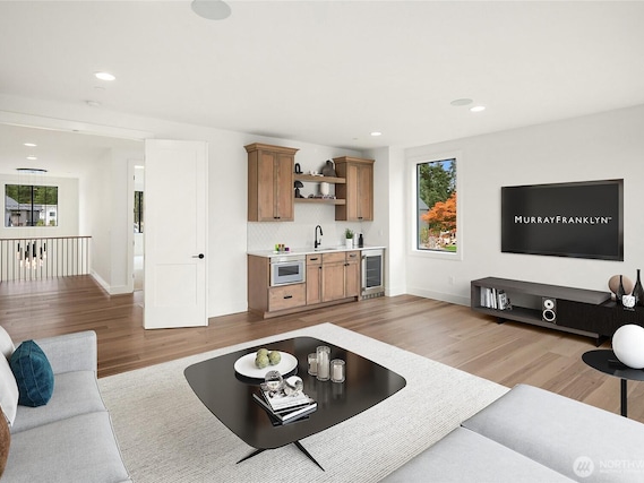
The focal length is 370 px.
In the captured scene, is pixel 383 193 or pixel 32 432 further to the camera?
pixel 383 193

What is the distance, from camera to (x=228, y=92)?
12.0 feet

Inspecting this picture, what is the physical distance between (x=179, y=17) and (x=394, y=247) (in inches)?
200

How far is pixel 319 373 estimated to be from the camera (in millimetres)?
2272

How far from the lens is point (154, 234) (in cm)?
458

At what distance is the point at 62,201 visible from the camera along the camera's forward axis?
10.6 metres

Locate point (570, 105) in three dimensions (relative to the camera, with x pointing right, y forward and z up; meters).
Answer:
(2.74, 4.15, 1.49)

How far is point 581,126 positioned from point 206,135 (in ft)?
15.6

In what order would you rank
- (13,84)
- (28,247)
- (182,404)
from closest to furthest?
(182,404) < (13,84) < (28,247)

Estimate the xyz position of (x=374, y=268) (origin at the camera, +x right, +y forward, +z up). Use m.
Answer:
(0.90, 6.50, -0.47)

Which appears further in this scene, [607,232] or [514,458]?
[607,232]

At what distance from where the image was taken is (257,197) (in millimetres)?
5283

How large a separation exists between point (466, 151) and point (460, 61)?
3.00 metres

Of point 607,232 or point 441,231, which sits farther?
point 441,231

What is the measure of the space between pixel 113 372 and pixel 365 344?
8.06 ft

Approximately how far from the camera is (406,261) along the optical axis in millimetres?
6826

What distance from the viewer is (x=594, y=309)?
4.09 metres

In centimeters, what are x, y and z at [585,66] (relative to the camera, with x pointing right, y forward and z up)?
(215, 308, 143)

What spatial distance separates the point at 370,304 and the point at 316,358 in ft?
12.2

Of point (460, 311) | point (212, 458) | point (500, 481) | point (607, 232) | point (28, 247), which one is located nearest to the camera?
point (500, 481)

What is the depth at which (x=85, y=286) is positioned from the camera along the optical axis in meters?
7.61

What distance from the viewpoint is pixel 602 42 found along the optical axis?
8.77ft

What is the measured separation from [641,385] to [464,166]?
361 cm
